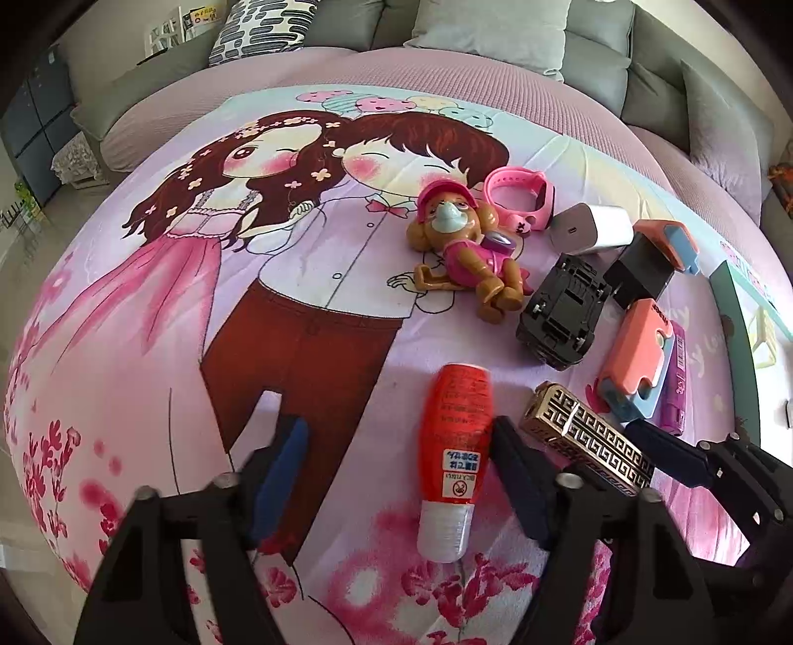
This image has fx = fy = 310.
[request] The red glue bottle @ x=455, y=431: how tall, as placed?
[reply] 1.8 cm
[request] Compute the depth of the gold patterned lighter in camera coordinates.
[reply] 10.8 cm
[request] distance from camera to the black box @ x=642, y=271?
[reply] 13.9 cm
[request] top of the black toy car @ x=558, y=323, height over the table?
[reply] 2.6 cm
